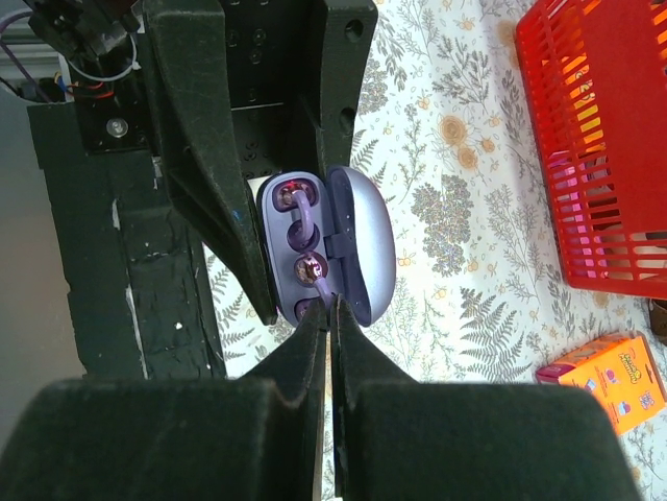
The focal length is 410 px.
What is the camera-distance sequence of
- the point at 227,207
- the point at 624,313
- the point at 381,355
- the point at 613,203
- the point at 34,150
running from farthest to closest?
the point at 624,313 → the point at 613,203 → the point at 34,150 → the point at 227,207 → the point at 381,355

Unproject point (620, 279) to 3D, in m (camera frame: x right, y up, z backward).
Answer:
(0.337, -0.028, -0.475)

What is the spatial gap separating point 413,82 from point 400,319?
0.991 ft

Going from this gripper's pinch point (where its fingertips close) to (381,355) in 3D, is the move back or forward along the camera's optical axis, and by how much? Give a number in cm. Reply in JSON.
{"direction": "back", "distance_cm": 5.7}

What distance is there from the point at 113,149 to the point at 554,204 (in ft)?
1.794

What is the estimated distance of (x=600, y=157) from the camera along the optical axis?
0.470 m

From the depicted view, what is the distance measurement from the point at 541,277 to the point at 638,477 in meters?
0.320

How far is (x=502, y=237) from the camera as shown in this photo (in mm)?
543

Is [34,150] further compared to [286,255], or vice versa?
[34,150]

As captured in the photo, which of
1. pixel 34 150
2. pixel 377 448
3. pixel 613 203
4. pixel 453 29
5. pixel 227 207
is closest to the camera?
pixel 377 448

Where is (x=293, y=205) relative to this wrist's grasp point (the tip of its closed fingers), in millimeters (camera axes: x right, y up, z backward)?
(-14, 38, -8)

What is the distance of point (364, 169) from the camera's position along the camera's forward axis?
49.5cm

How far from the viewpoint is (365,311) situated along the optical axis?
15.4 centimetres

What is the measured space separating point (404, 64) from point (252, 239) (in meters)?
0.453

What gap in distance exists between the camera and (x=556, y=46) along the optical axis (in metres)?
0.509

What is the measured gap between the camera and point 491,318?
527mm

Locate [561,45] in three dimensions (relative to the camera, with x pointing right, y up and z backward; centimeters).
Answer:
(28.4, 26.2, -50.6)

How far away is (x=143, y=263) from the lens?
418 mm

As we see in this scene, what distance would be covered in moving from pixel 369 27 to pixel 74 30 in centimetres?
28.3

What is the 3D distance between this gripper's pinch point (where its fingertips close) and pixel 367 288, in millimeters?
15

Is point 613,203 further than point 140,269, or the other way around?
point 613,203

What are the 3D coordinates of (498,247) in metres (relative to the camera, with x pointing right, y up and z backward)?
(0.218, 0.010, -0.540)

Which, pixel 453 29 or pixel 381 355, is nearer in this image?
pixel 381 355

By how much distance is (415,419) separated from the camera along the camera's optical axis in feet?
0.106

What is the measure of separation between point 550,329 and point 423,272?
0.205 metres

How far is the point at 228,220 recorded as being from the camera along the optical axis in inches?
6.22

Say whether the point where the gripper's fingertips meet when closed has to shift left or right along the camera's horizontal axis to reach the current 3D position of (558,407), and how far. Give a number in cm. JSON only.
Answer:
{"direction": "right", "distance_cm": 2.0}
